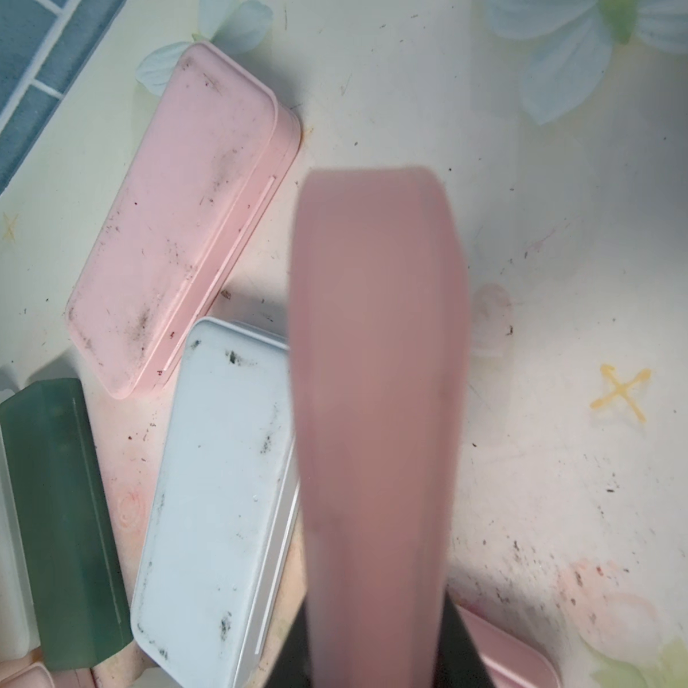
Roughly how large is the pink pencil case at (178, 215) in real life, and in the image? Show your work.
Actual span ~ 19.9 cm
Edge pixels: (95, 373), (253, 77)
Span in the image = sqrt((253 - 95)**2 + (373 - 77)**2) = 336 px
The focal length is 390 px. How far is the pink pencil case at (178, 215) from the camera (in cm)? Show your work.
Depth = focal length * actual span / span in the image = 390 * 19.9 / 336 = 23.1 cm
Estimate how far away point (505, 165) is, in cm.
18.6
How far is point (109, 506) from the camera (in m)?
0.298
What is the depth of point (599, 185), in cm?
17.0
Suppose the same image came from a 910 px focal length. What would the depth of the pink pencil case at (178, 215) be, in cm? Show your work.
Depth = focal length * actual span / span in the image = 910 * 19.9 / 336 = 53.9 cm
